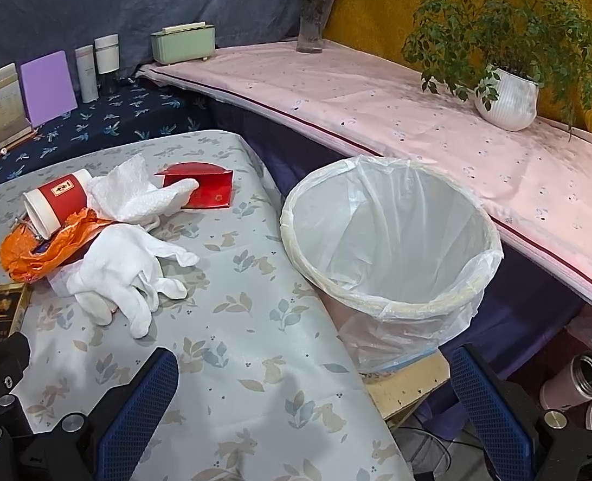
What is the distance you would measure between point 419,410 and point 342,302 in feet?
2.693

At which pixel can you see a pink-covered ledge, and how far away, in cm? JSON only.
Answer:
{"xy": [368, 109], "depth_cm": 61.0}

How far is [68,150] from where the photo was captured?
632 mm

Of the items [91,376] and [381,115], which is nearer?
[91,376]

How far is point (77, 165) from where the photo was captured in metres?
0.491

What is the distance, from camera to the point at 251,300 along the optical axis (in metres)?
0.294

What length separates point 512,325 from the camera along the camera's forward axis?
57.1 centimetres

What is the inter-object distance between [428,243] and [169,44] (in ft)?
3.003

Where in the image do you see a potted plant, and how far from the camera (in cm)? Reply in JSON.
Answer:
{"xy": [503, 93], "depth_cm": 59.0}

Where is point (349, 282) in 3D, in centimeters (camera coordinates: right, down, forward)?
(9.4, 7.4, 58.8)

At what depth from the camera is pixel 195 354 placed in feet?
0.824

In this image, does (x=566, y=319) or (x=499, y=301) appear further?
(x=499, y=301)

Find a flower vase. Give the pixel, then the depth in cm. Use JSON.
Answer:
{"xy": [314, 23], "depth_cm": 105.4}

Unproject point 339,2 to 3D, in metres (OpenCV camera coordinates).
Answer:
(0.150, -0.927, 1.058)

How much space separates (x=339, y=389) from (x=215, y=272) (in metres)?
0.161

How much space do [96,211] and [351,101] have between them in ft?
1.721

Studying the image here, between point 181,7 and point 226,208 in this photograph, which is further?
point 181,7

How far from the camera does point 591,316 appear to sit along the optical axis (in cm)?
37.5

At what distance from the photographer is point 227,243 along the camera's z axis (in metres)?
0.348

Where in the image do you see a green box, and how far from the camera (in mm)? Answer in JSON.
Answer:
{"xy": [182, 42], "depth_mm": 860}

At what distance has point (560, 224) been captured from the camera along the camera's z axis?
0.363 m
